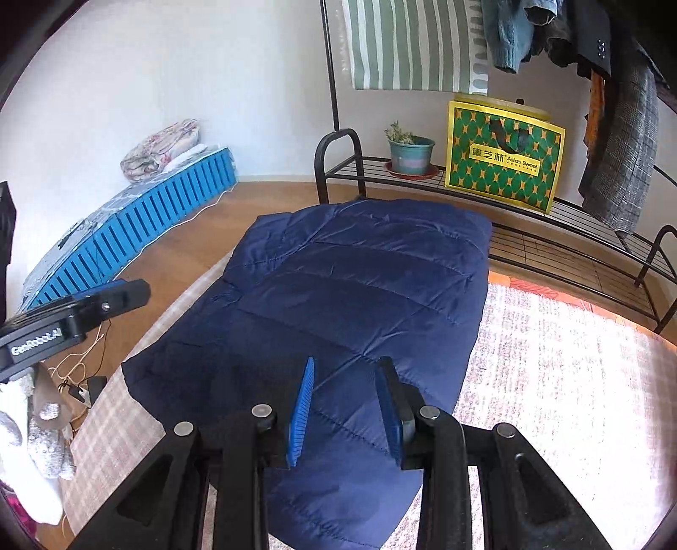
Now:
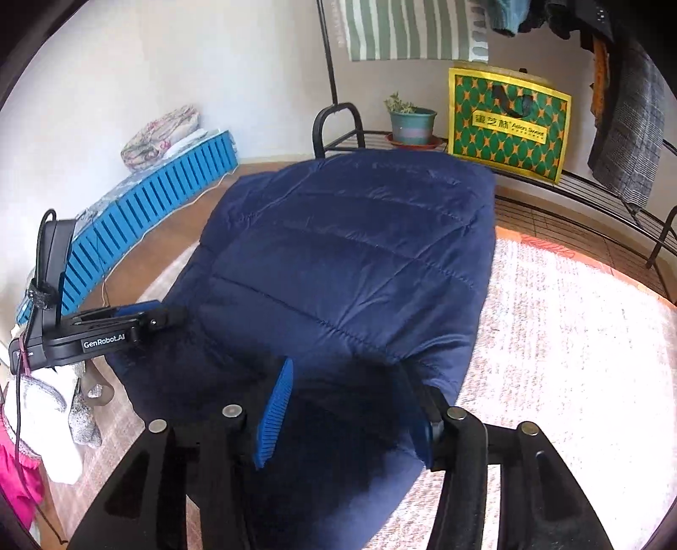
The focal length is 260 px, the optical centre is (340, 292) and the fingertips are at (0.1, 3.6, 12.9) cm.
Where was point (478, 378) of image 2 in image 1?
[468, 409]
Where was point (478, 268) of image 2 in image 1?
[472, 313]
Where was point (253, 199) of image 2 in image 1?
[274, 241]
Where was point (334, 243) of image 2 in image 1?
[356, 289]
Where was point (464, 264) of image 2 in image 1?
[463, 311]
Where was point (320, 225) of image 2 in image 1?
[343, 273]
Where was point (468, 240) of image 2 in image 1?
[468, 290]
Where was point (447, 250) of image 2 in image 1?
[451, 298]
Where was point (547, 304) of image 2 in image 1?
[528, 344]
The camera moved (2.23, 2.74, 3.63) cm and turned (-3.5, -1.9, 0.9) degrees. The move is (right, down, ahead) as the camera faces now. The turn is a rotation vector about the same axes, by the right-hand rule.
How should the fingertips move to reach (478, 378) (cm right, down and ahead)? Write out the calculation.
In image 1: (468, 409)
Lens distortion: too large to triangulate
Depth by eye ~ 15.3 cm
Right of the camera ~ 9.5 cm
Down from the camera ~ 5.9 cm
Offset = (right, down, depth) - fingertips = (9.5, 5.9, 15.3) - (0.1, 3.6, 12.9) = (9.4, 2.3, 2.4) cm
Would the fingertips close on that exact spot? no
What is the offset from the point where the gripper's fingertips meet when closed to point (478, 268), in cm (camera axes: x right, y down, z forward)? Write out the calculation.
In image 1: (472, 313)
Lens distortion: too large to triangulate
Depth by eye ~ 15.4 cm
Right of the camera ~ 9.1 cm
Down from the camera ~ -1.6 cm
Offset = (right, down, depth) - fingertips = (9.1, -1.6, 15.4) - (0.1, 3.6, 12.9) = (9.0, -5.2, 2.5) cm
Would the fingertips close on that exact spot? no
